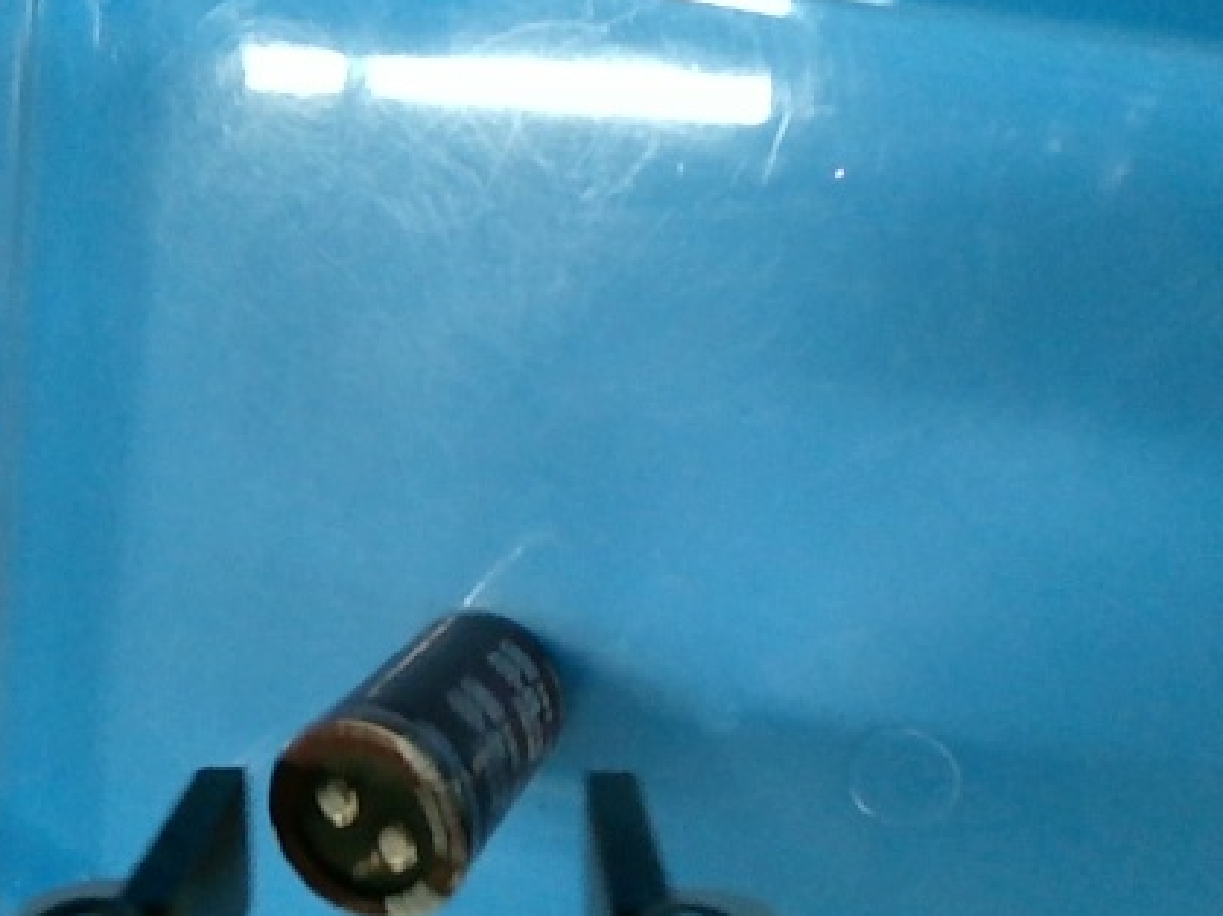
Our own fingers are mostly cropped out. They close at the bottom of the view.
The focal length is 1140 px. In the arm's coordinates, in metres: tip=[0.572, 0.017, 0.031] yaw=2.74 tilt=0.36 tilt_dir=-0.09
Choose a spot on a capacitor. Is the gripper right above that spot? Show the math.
Capacitor: at (418, 759)
Spot straight below the gripper: (411, 871)
Error right in the picture ≈ 0.006 m
Error up in the picture ≈ 0.023 m
Picture right, in the arm's axes = (cos(yaw), sin(yaw)) = (cos(2.74), sin(2.74)) = (-0.920, 0.391)
Picture up, in the arm's axes = (-sin(yaw), cos(yaw)) = (-0.391, -0.920)
Move = error right × picture right + error up × picture up = 0.006 × (-0.920, 0.391) + 0.023 × (-0.391, -0.920) = (-0.015, -0.019) m
New position = tip + move = (0.572, 0.017) + (-0.015, -0.019) = (0.557, -0.002) m
Length of the move = √((-0.015)² + (-0.019)²) = 0.024 m
Lined up (within 0.02 m)? 0.024 ≥ 0.02, so no
